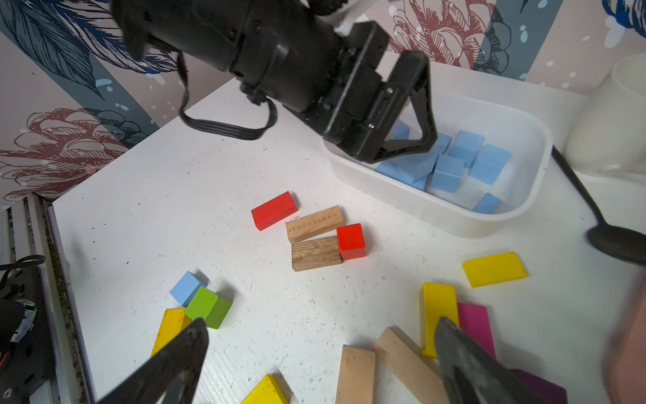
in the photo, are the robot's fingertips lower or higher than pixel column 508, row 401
higher
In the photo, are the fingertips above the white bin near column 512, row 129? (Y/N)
N
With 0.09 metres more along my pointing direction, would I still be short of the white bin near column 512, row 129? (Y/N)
Y
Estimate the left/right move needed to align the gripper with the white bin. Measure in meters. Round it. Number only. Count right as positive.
0.23
